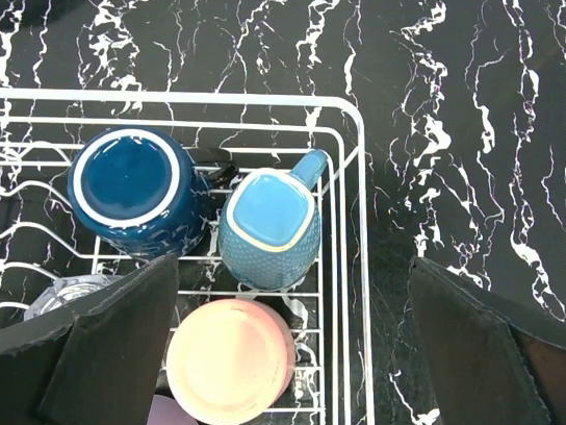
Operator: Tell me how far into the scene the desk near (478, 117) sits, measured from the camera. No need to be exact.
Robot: Looks like 41 centimeters.
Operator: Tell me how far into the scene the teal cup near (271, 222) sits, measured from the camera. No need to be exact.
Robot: Looks like 25 centimeters.
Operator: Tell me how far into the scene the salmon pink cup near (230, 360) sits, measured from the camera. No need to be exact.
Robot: Looks like 20 centimeters.
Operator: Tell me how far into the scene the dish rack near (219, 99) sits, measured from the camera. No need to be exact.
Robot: Looks like 28 centimeters.
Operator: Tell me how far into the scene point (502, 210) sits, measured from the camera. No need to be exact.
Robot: Looks like 38 centimeters.
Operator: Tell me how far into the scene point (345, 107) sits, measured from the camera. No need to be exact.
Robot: Looks like 29 centimeters.
